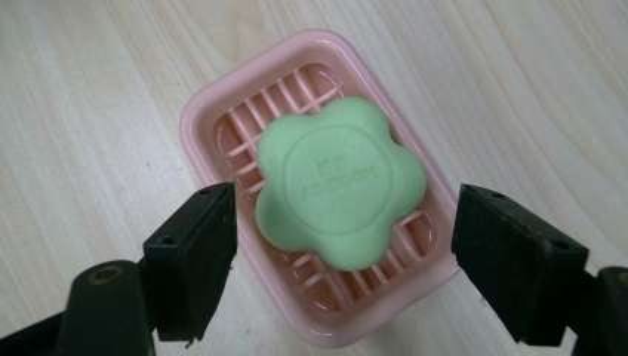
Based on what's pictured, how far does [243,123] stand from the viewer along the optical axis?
0.143m

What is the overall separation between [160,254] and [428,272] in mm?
101

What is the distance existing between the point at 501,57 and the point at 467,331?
140 millimetres

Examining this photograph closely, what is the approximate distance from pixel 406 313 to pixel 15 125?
0.736ft

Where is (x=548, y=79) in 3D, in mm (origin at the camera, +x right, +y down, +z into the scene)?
(122, -51, 164)

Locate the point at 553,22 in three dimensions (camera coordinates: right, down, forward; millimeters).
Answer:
(126, -81, 167)

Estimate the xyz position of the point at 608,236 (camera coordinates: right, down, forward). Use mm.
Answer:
(145, 28, 157)

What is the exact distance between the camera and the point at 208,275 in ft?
0.246

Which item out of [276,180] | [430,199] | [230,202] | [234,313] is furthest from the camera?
[234,313]

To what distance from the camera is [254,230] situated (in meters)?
0.128

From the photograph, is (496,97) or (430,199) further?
(496,97)

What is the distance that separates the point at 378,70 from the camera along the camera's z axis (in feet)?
0.547

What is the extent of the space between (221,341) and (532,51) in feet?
0.709

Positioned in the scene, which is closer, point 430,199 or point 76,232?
point 430,199

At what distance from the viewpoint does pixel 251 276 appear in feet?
0.523

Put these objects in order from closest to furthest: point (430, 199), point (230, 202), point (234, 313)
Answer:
point (230, 202) → point (430, 199) → point (234, 313)

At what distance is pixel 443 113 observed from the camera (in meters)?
0.164

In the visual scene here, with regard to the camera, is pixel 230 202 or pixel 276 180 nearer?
pixel 230 202

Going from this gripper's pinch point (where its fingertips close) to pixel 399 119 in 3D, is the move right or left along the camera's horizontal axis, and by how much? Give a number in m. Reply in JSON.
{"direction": "right", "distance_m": 0.026}

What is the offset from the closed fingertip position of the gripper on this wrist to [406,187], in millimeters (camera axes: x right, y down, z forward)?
(24, -5, 0)

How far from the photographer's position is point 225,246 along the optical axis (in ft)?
0.281

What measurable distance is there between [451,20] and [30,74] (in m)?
0.227

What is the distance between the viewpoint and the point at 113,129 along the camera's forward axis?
0.168m

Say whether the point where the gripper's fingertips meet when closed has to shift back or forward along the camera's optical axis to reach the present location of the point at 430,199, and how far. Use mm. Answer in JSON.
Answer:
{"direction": "forward", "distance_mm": 20}

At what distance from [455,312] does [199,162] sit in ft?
0.453

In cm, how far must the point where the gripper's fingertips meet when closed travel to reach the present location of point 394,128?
4.2

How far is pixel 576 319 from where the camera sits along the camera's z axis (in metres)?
0.064
